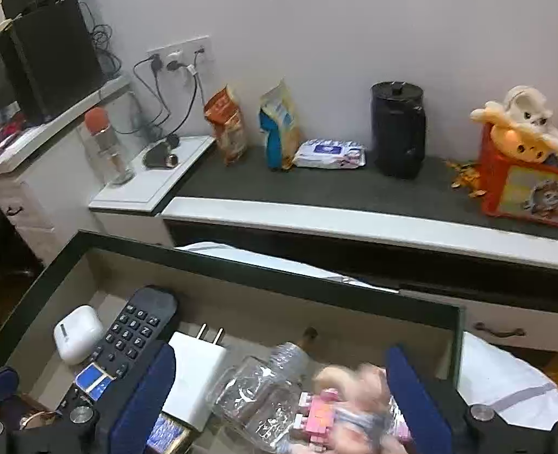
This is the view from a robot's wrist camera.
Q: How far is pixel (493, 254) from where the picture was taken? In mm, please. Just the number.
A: 604
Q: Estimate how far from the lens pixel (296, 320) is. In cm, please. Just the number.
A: 18.9
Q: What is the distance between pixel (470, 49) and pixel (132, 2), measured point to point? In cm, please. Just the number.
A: 100.5
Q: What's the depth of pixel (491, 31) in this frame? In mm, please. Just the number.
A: 602
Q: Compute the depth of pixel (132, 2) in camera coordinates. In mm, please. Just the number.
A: 846
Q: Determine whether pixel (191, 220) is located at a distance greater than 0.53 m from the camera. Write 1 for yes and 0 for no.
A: 1
